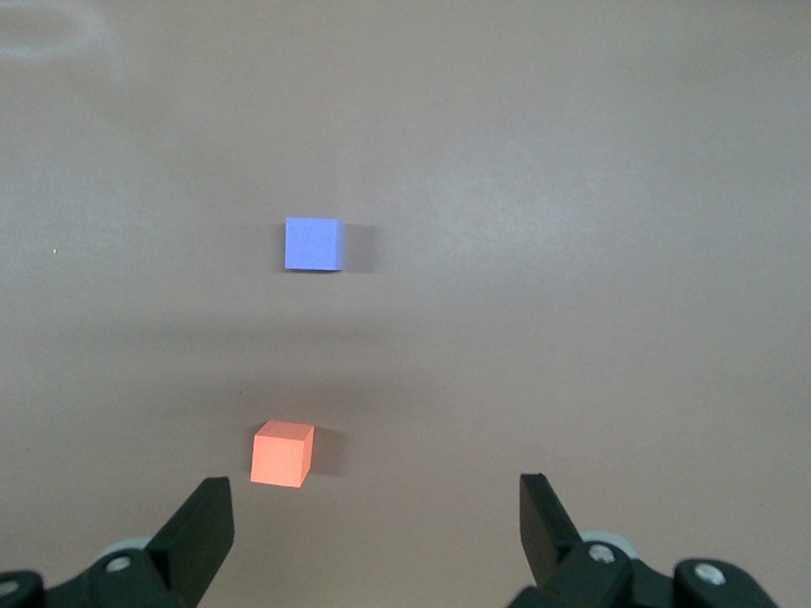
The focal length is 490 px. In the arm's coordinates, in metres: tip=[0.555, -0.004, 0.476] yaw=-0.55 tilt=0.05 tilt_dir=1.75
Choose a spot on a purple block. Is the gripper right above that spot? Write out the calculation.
Purple block: at (313, 242)
Where the gripper would land: (410, 324)
Gap right in the picture ≈ -0.110 m
Gap up in the picture ≈ 0.104 m
Picture right, in the arm's axes = (cos(yaw), sin(yaw)) = (cos(-0.55), sin(-0.55)) = (0.853, -0.523)
Picture up, in the arm's axes = (-sin(yaw), cos(yaw)) = (0.523, 0.853)
Move = gap right × picture right + gap up × picture up = -0.110 × (0.853, -0.523) + 0.104 × (0.523, 0.853) = (-0.039, 0.146) m
New position = tip + move = (0.555, -0.004) + (-0.039, 0.146) = (0.516, 0.142) m
Distance to move = √((-0.039)² + 0.146²) = 0.151 m
Lined up (within 0.02 m)? 0.151 ≥ 0.02, so no
